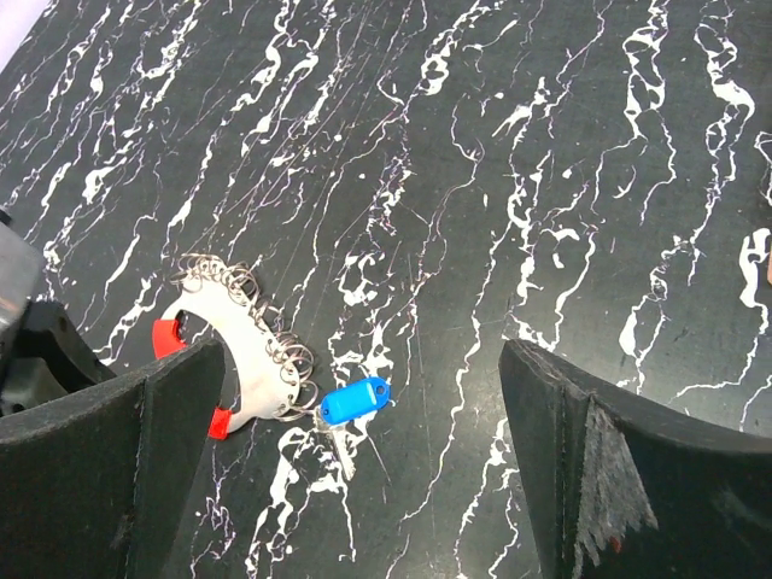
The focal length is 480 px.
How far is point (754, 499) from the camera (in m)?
0.053
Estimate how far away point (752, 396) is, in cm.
25.7
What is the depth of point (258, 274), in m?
0.375
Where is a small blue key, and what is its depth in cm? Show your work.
Pixel: (363, 397)
Opposite edges: (320, 413), (388, 388)
Apparent span = √((388 − 320)² + (413 − 388)²) = 72 px
True span ≈ 4.9 cm
Distance = focal length × true span ÷ apparent span = 480 × 4.9 ÷ 72 = 32.7 cm
